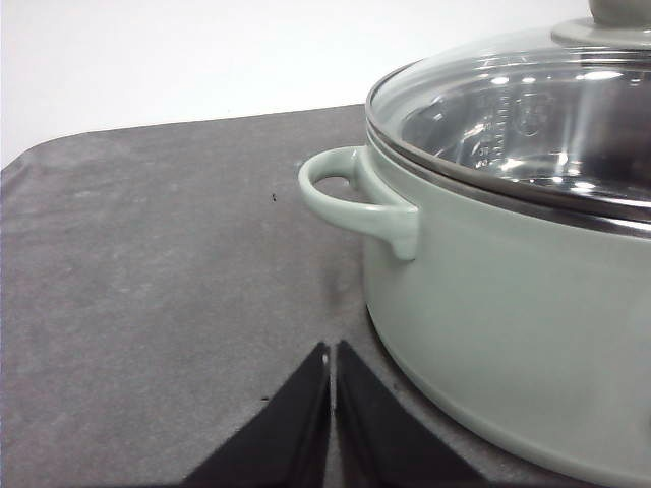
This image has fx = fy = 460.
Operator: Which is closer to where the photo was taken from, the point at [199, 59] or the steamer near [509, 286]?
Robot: The steamer near [509, 286], by the look of it.
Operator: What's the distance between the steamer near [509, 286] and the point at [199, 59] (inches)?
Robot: Around 25.0 in, point to point.
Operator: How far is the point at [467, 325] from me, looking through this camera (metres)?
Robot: I'd estimate 0.181 m.
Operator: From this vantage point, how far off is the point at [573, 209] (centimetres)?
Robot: Roughly 13.4 cm.
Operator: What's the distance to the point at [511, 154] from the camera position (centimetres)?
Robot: 33.4 cm or so.
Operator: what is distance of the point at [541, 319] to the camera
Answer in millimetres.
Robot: It's roughly 157 mm from the lens.
